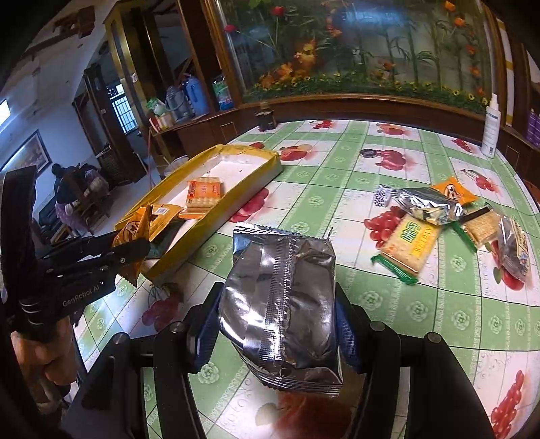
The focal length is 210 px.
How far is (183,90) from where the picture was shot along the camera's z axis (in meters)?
1.296

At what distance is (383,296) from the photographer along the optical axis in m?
0.168

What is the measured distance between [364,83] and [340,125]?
768 millimetres

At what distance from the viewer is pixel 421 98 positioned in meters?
0.755

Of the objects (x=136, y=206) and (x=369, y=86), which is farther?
(x=369, y=86)

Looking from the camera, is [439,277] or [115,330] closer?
[439,277]

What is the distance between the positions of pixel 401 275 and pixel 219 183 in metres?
0.318

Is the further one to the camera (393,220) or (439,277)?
(393,220)

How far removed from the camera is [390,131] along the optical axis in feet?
1.393

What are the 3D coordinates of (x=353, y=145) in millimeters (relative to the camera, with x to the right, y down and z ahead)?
(167, -187, 397)

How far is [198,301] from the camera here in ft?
0.687

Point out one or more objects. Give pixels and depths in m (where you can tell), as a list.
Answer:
- silver foil packet (279, 304): 0.096 m
- dark jar (266, 120): 0.572 m
- white spray bottle (491, 128)
- small black-and-white box (383, 196): 0.241 m

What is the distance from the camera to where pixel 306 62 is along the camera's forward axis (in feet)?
2.994

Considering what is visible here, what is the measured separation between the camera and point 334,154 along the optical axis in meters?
0.380

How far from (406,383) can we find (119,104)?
5833 millimetres

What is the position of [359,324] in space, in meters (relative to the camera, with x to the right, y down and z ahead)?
(0.036, 0.039, 0.078)

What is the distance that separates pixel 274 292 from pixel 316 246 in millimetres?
36

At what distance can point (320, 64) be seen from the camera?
0.914 meters
